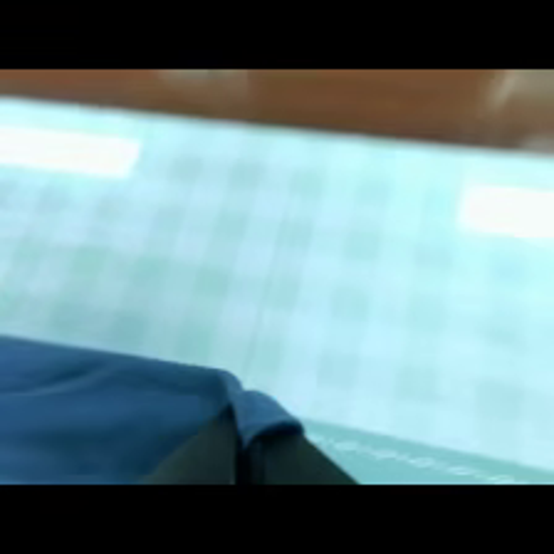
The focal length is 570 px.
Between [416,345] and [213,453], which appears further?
[416,345]

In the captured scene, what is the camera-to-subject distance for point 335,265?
0.64 metres

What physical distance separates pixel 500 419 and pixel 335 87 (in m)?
0.43

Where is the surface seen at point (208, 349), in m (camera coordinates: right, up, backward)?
(-0.034, -0.046, -0.616)

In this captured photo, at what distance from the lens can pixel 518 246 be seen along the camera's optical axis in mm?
619

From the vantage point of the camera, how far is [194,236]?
67.3 cm

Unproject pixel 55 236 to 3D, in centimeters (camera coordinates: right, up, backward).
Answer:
(-22.7, 8.8, -69.7)

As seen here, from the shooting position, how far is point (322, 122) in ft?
2.31

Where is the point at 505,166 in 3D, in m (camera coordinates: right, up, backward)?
(0.304, 0.161, -0.651)

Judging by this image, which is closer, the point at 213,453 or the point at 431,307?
the point at 213,453

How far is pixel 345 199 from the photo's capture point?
0.67 m

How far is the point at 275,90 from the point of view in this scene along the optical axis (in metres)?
0.71

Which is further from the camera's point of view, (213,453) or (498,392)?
(498,392)

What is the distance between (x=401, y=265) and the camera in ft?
2.05

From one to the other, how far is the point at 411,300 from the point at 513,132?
246 millimetres

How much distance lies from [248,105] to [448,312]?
1.173 ft

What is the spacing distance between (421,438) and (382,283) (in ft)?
0.56

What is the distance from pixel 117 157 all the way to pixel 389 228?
353 millimetres

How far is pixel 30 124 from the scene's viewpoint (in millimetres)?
764

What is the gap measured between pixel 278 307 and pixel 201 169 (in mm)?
211

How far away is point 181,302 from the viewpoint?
0.64 m
